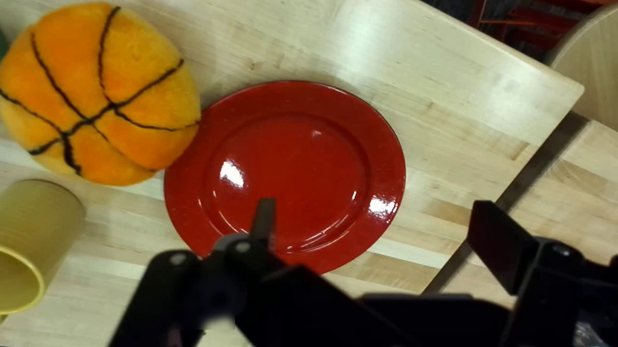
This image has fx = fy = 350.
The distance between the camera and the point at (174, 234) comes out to 42 centimetres.
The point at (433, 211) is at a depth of 46 centimetres.
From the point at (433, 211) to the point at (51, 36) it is 42 centimetres.
